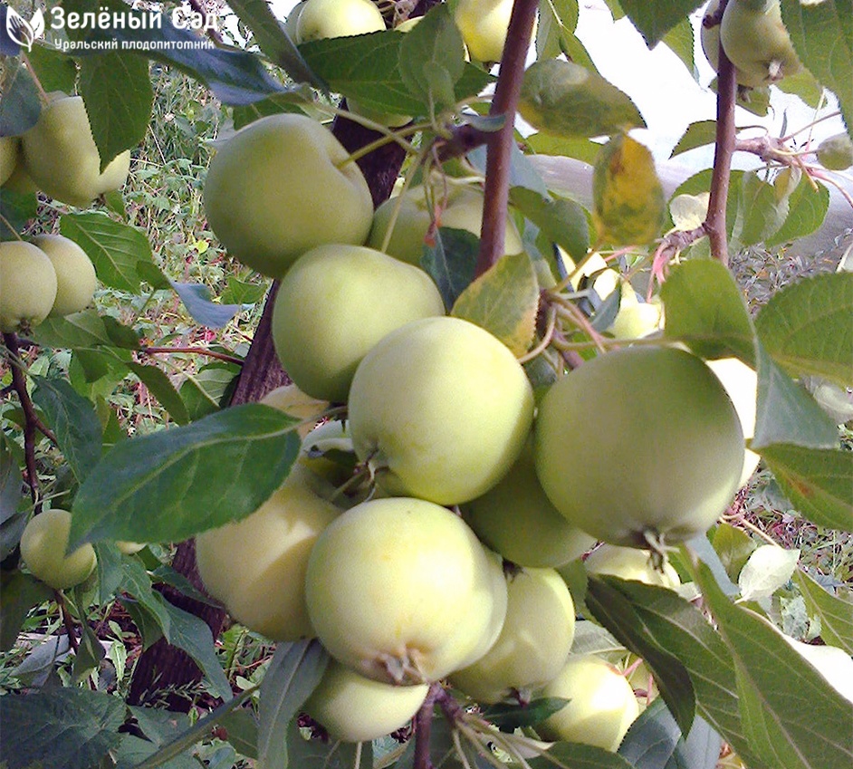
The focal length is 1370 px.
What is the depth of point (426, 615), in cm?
41.0
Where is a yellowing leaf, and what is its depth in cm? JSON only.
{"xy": [627, 194], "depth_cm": 44.2}
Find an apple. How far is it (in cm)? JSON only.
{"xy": [640, 446], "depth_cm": 39.8}
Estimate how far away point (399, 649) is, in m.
0.41
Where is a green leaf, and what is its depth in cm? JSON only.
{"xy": [186, 476], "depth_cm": 42.4}
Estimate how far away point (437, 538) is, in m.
0.41
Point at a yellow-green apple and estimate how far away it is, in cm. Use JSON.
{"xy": [284, 192], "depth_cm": 47.2}
